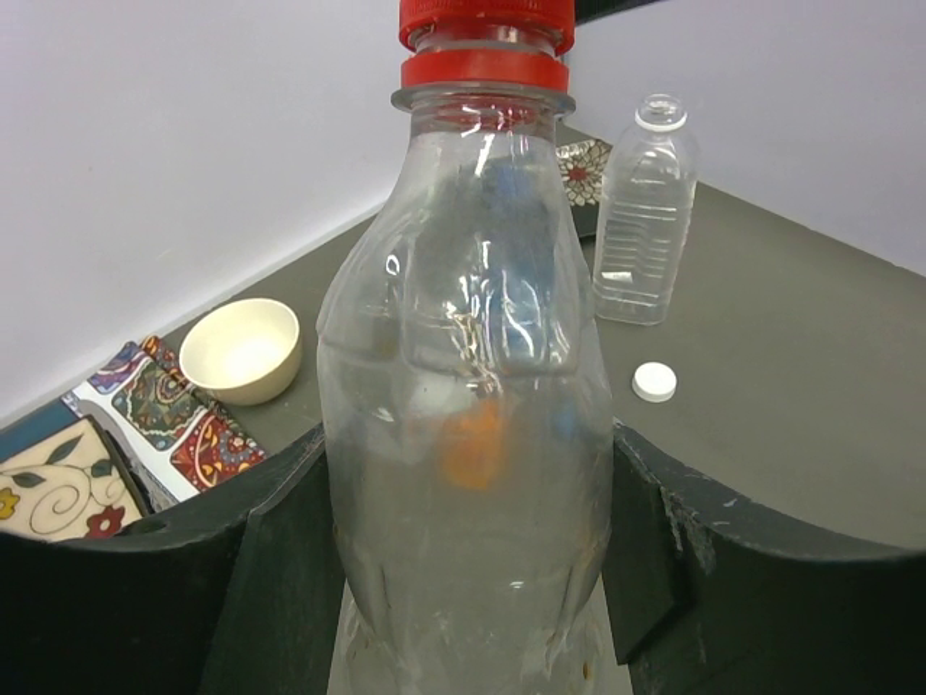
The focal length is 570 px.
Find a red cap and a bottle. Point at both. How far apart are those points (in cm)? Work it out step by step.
Red cap: at (428, 68), depth ≈ 8.9 cm
Bottle: at (465, 390), depth ≈ 8.9 cm
Gap across the image ≈ 5.1 cm
Depth gap = 8.9 − 8.9 = 0.0 cm
Distance = √(gap across the image² + depth gap²) = √(5.1² + 0.0²) = 5.1 cm
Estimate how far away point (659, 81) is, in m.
0.772
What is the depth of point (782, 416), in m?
0.515
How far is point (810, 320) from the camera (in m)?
0.587
